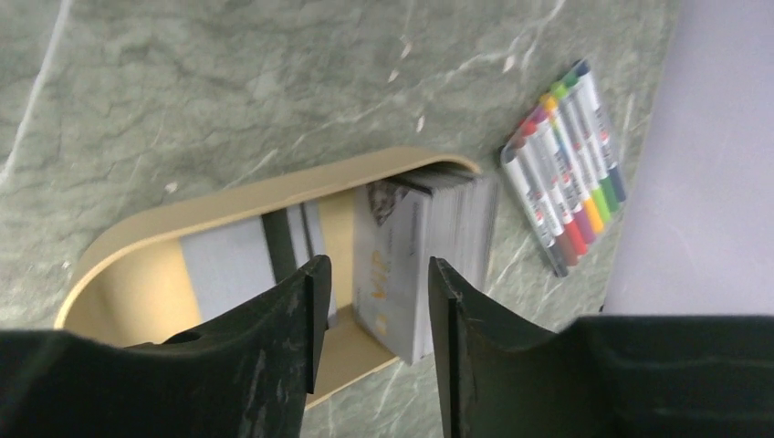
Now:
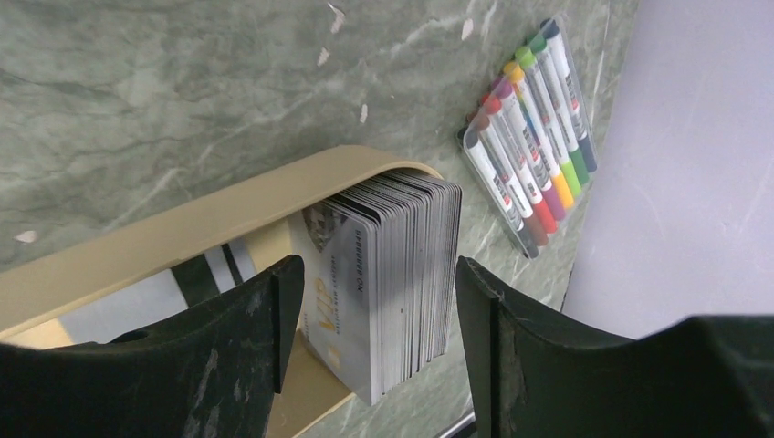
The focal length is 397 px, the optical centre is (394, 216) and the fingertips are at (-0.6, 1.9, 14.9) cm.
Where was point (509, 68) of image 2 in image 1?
[544, 98]
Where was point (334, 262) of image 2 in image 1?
[391, 234]
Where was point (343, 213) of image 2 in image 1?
[404, 189]
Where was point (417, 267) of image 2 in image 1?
[459, 243]
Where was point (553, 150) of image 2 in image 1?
[583, 175]
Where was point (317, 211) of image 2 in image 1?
[381, 190]
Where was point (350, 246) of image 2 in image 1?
[407, 218]
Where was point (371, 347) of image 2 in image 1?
[416, 314]
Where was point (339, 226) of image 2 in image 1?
[399, 201]
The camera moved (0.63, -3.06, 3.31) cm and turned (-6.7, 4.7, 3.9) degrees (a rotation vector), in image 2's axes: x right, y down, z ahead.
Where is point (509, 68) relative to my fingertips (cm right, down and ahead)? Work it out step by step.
Same point in image 1: (544, 98)
Lens distortion: small
Corrected for the turn = (544, 98) rotated by (6.7, -4.7, -3.9) degrees = (503, 40)
Shift in y = 40 − 68 = -28 px
Pixels from centre = 40 − 216 = -176 px
Depth = (focal length × move down − pixels from centre × move ahead) / shift = (397 × (-3.06) − (-176) × 3.31) / (-28) = (-1214.82 − (-582.56)) / (-28) = -632.26 / (-28) = 22.6 cm
Right of the camera = (x − centre x) × depth / focal length = (509 − 394) × 22.6 / 397 = 6.5 cm
Down from the camera = (y − centre y) × depth / focal length = (68 − 216) × 22.6 / 397 = -8.4 cm
From the fingertips = (right, down, depth) − fingertips = (6.5, -8.4, 22.6) − (-0.6, 1.9, 14.9) = (7.1, -10.3, 7.7) cm
Between the fingers? no
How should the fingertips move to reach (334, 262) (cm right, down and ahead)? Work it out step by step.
Same point in image 1: (391, 234)
Lens distortion: small
Corrected for the turn = (391, 234) rotated by (6.7, -4.7, -3.9) degrees = (358, 189)
Shift in y = 189 − 262 = -73 px
Pixels from centre = 189 − 216 = -27 px
Depth = (focal length × move down − pixels from centre × move ahead) / shift = (397 × (-3.06) − (-27) × 3.31) / (-73) = (-1214.82 − (-89.37)) / (-73) = -1125.45 / (-73) = 15.4 cm
Right of the camera = (x − centre x) × depth / focal length = (334 − 394) × 15.4 / 397 = -2.3 cm
Down from the camera = (y − centre y) × depth / focal length = (262 − 216) × 15.4 / 397 = 1.8 cm
From the fingertips = (right, down, depth) − fingertips = (-2.3, 1.8, 15.4) − (-0.6, 1.9, 14.9) = (-1.7, -0.1, 0.5) cm
Between the fingers? yes
